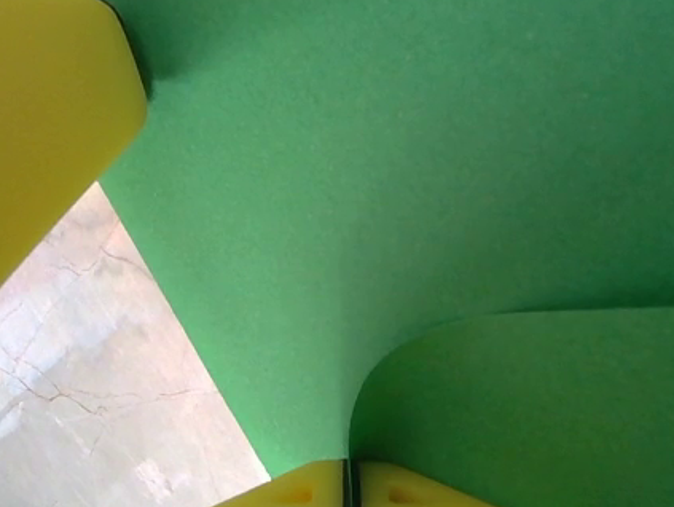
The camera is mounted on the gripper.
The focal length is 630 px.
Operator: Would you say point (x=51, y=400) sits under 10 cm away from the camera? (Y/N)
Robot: N.
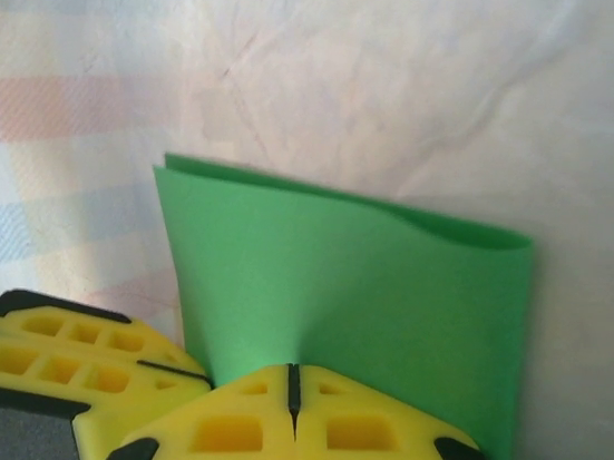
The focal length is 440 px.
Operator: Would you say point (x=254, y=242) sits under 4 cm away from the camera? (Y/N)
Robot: N.
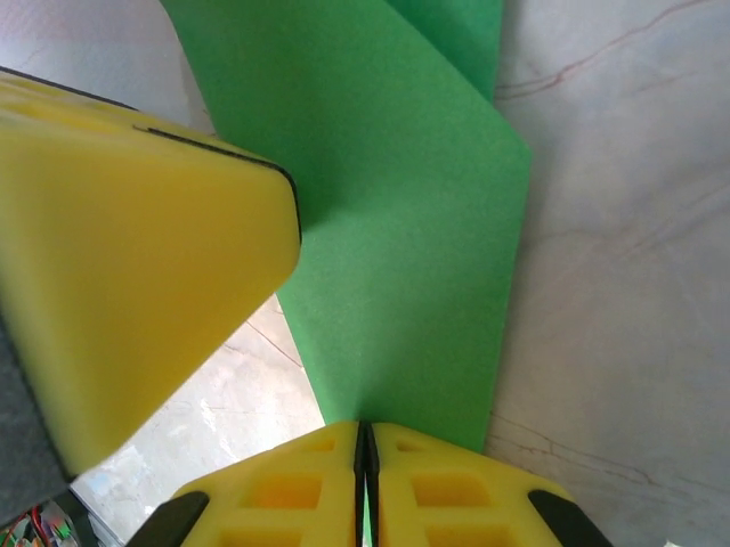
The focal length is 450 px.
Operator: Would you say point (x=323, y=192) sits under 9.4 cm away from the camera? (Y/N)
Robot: Y.
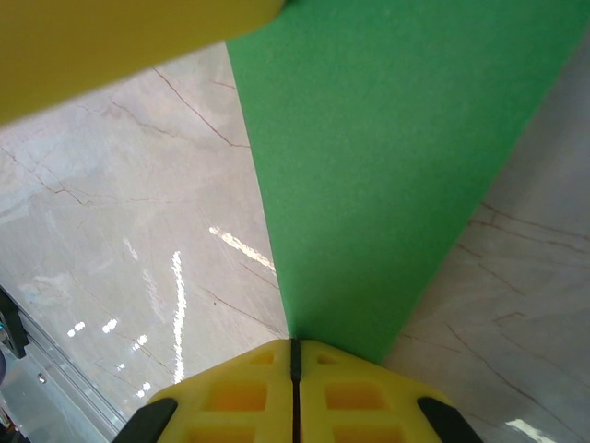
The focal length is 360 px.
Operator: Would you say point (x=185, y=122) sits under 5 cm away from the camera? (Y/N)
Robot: N.
